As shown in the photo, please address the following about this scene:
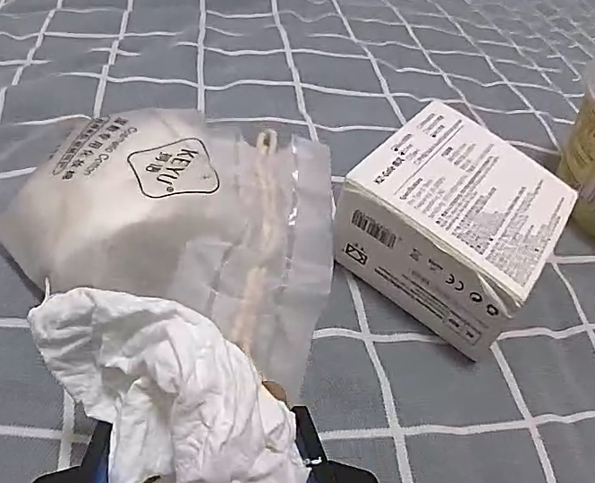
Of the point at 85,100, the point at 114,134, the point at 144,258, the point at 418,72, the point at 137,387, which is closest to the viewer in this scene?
the point at 137,387

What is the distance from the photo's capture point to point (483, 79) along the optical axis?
33.2 centimetres

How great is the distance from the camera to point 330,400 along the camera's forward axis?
0.160 metres

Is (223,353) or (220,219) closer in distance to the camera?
(223,353)

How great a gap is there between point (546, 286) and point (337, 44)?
19.3cm

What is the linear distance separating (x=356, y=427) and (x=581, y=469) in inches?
3.13

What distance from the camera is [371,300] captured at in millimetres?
191

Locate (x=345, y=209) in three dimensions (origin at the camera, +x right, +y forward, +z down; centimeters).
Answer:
(1.6, 18.3, -1.1)

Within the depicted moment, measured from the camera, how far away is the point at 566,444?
15.9 centimetres

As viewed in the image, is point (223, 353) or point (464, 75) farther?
point (464, 75)

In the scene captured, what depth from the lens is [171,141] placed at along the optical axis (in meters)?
0.169

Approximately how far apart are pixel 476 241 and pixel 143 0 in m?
0.292

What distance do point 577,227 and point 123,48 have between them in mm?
256

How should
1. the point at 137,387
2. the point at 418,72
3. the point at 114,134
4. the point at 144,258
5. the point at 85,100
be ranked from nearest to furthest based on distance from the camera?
1. the point at 137,387
2. the point at 144,258
3. the point at 114,134
4. the point at 85,100
5. the point at 418,72

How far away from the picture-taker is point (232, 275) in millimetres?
154

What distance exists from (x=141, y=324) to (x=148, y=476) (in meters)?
0.029

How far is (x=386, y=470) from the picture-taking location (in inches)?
5.75

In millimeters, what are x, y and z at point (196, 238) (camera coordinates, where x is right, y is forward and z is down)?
(-28, 154, -1)

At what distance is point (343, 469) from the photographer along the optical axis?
0.095 meters

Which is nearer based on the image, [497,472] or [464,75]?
[497,472]

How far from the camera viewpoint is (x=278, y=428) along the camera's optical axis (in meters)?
0.099

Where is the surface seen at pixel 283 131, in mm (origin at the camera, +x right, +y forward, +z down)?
(-6, 246, -50)
